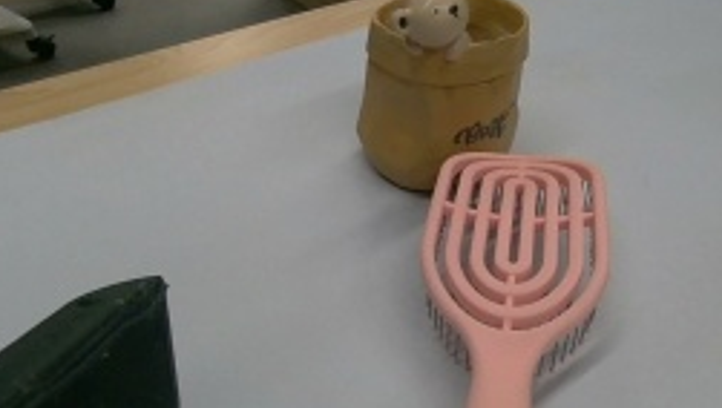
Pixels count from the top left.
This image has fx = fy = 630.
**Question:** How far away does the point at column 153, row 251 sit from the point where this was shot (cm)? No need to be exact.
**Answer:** roughly 29 cm

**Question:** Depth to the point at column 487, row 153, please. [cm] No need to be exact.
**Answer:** roughly 30 cm

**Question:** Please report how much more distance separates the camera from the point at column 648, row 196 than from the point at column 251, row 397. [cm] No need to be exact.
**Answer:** roughly 9 cm

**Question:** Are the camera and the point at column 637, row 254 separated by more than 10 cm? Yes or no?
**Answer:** yes

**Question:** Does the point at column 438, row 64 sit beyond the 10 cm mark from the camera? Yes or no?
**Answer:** yes

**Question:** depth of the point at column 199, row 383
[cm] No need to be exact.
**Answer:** roughly 23 cm

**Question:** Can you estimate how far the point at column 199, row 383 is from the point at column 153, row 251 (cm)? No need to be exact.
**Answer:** roughly 8 cm

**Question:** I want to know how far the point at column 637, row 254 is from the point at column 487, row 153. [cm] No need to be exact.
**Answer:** roughly 9 cm

